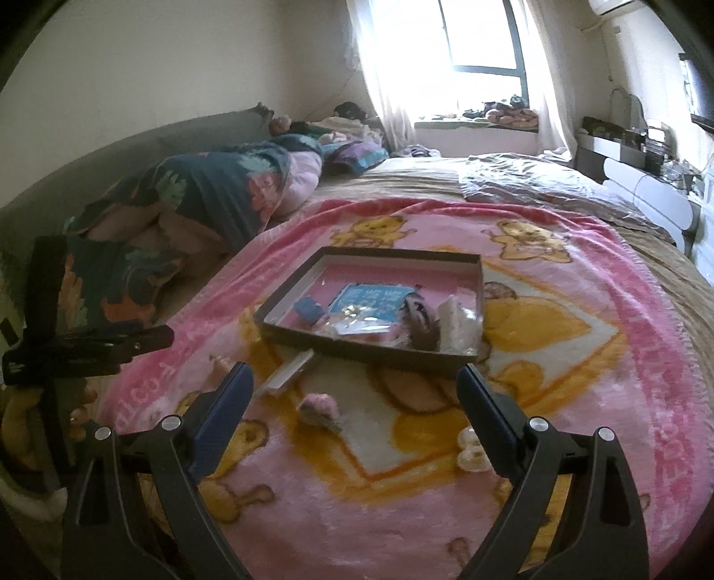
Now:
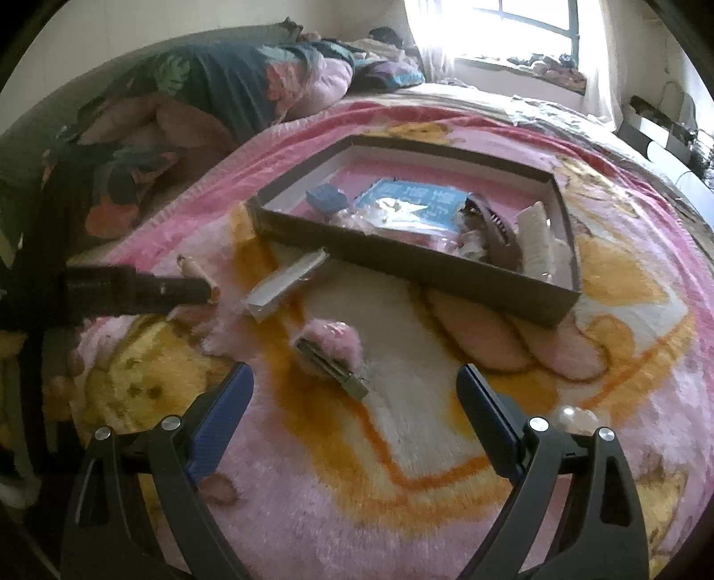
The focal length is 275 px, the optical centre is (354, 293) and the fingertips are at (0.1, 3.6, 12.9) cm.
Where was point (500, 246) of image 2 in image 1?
[422, 334]
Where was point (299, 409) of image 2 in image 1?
[305, 444]
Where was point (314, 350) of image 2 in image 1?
[310, 410]
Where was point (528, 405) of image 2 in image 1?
[446, 430]
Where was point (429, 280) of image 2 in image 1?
[378, 362]
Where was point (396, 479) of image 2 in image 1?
[362, 475]
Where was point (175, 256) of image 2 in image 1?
[205, 355]
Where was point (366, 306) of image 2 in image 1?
[339, 382]
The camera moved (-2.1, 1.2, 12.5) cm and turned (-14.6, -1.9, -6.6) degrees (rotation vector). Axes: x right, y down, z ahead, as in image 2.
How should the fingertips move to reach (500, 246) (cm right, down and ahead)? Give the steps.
In image 1: (422, 334)
Lens distortion: too large to triangulate
Depth by eye ~ 17.8 cm
Right of the camera ~ 10.7 cm
Down from the camera ~ -3.4 cm
Offset = (right, down, depth) - fingertips = (10.7, -3.4, 17.8) - (0.1, 3.6, 12.9) = (10.6, -7.0, 4.9) cm
Between the fingers? no
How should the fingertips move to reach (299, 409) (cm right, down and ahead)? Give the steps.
In image 1: (305, 444)
Lens distortion: too large to triangulate
Depth by eye ~ 14.1 cm
Right of the camera ~ -3.0 cm
Down from the camera ~ 6.5 cm
Offset = (right, down, depth) - fingertips = (-3.0, 6.5, 14.1) - (0.1, 3.6, 12.9) = (-3.1, 2.9, 1.2) cm
Between the fingers? no
